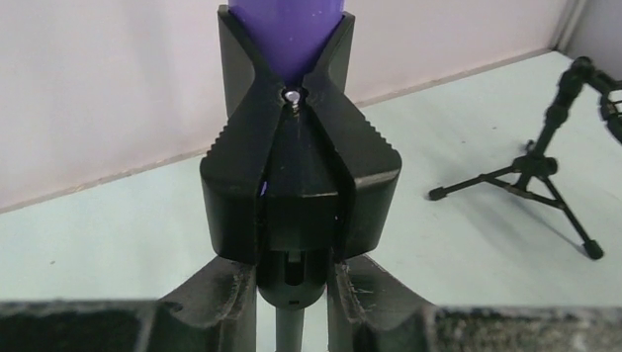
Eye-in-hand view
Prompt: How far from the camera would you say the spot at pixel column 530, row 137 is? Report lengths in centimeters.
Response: ~64.1 cm

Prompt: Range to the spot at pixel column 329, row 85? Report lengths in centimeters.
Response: ~10.2 cm

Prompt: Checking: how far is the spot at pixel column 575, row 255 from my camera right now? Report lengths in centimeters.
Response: ~48.9 cm

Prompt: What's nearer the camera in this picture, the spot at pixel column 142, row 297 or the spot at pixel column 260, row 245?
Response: the spot at pixel column 260, row 245

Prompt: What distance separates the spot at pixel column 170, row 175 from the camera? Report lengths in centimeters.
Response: ~57.7 cm

